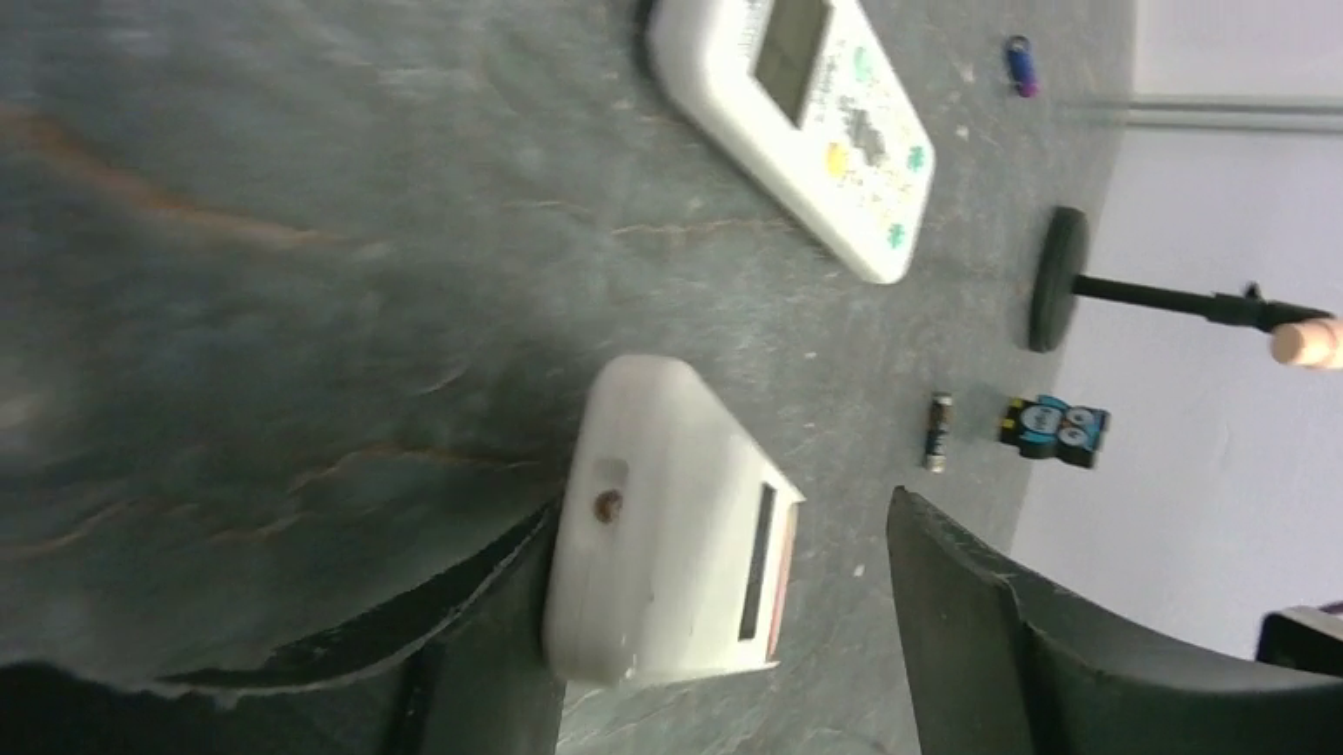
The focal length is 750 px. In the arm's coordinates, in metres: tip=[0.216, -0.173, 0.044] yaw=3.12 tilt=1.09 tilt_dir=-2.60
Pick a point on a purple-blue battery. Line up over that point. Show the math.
Purple-blue battery: pixel (1016, 51)
Going straight down, the gripper lands at: (738, 516)
Offset right in the picture: about 0.304 m
Offset up in the picture: about 0.107 m
Picture right, in the arm's axes = (cos(yaw), sin(yaw)) = (cos(3.12), sin(3.12)) = (-1.000, 0.022)
Picture up, in the arm's axes = (-sin(yaw), cos(yaw)) = (-0.022, -1.000)
Move = offset right * picture right + offset up * picture up = 0.304 * (-1.000, 0.022) + 0.107 * (-0.022, -1.000) = (-0.306, -0.100) m
Goal = tip + move = (0.216, -0.173) + (-0.306, -0.100) = (-0.090, -0.273) m
Length of the move = sqrt((-0.306)^2 + (-0.100)^2) = 0.322 m
Already lined up (within 0.02 m)? 0.322 >= 0.02, so no
